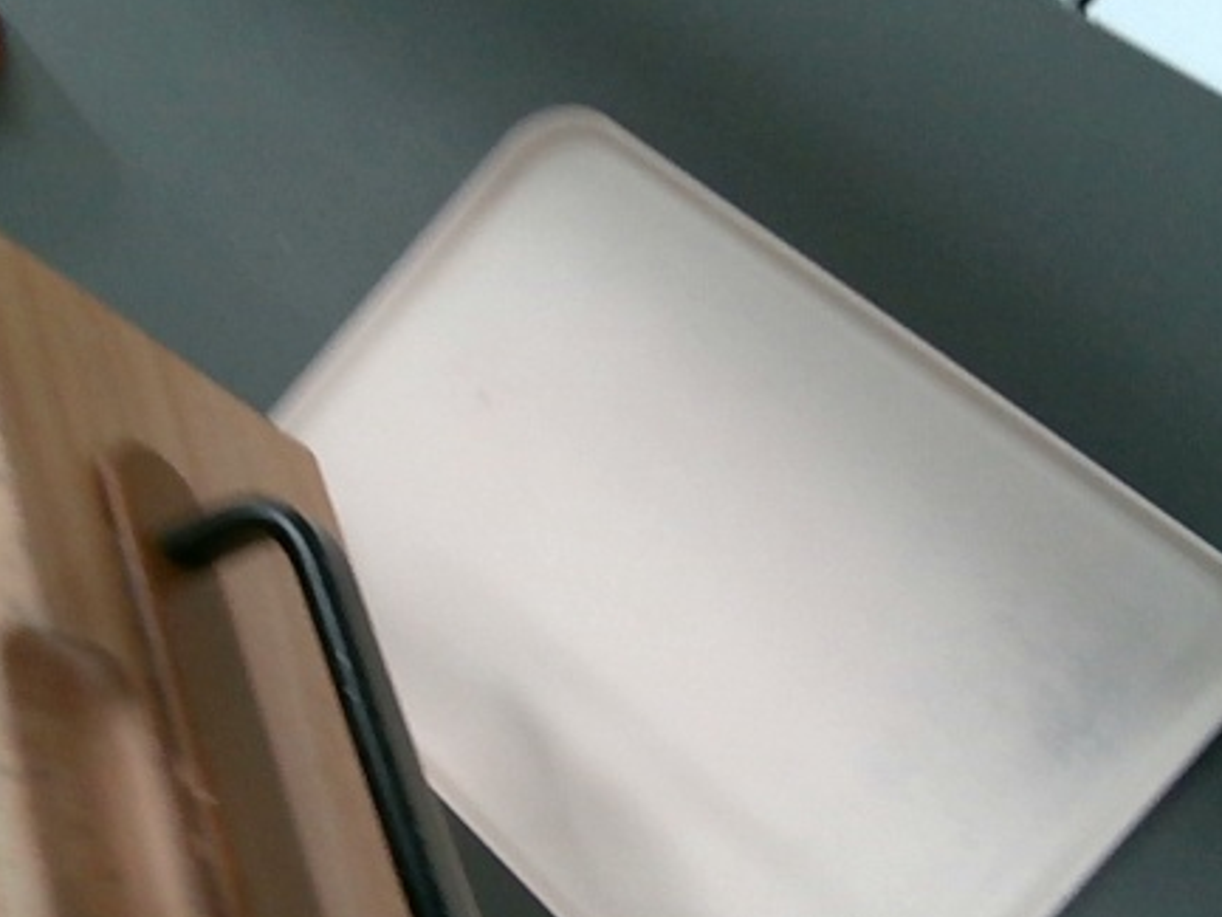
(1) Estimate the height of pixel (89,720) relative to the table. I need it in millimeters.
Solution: ~286 mm
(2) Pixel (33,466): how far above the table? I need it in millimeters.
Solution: ~291 mm
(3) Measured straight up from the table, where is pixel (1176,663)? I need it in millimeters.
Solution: ~0 mm
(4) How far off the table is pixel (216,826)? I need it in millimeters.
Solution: ~273 mm
